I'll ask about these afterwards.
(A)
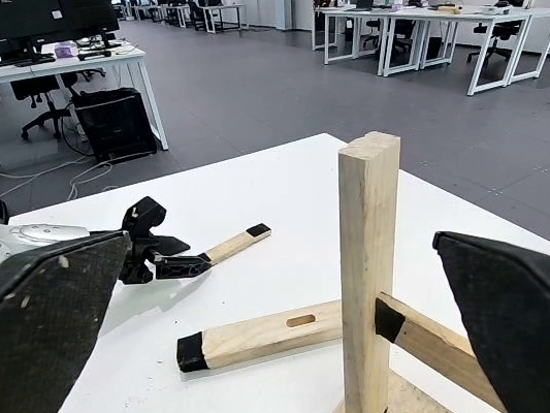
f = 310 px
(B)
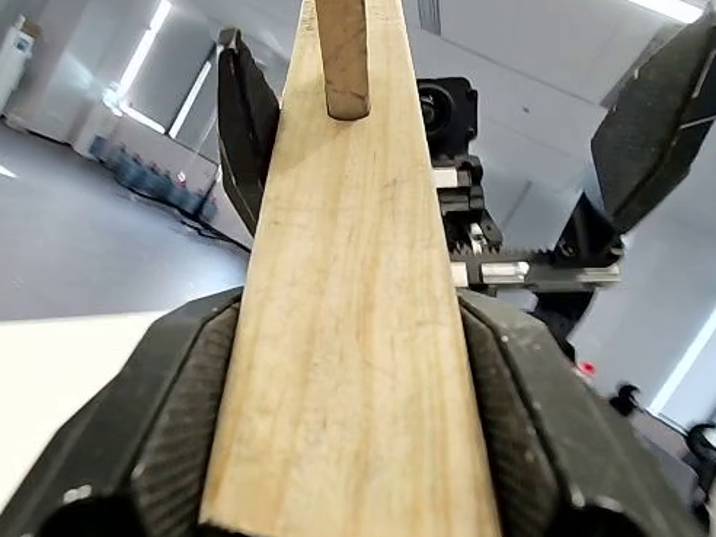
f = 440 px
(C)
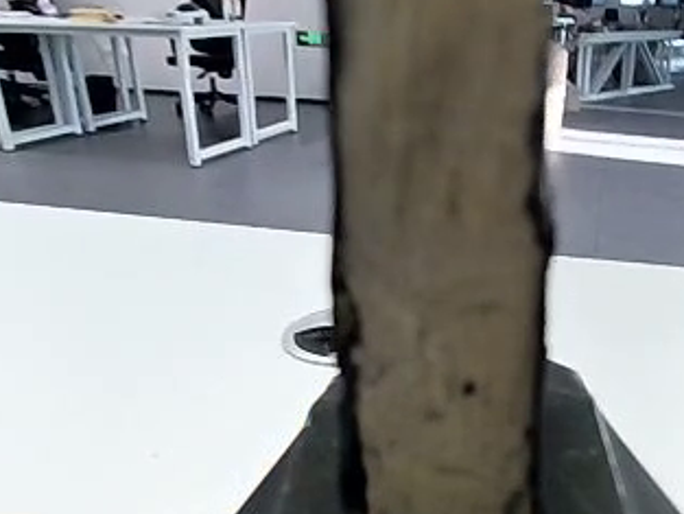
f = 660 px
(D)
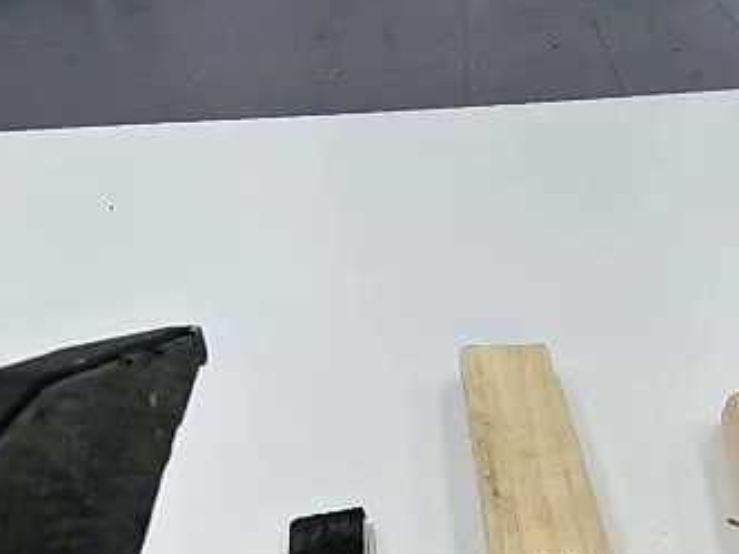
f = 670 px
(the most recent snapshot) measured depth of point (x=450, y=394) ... 0.276 m
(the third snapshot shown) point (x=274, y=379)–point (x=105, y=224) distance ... 0.230 m
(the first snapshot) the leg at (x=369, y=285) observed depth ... 0.182 m
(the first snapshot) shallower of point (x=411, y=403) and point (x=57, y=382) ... Point (x=57, y=382)
